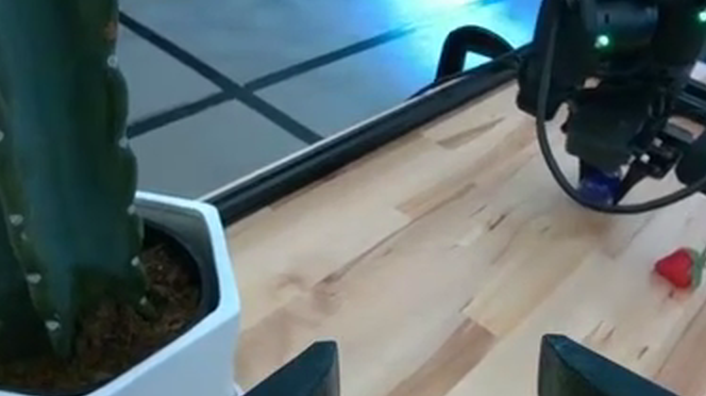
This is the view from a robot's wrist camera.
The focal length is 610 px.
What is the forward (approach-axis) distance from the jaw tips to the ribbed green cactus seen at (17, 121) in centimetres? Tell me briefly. 8.5 centimeters forward.
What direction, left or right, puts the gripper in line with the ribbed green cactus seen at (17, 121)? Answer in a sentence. I'd say left.
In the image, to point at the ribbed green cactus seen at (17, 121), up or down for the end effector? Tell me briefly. Needs to go up.
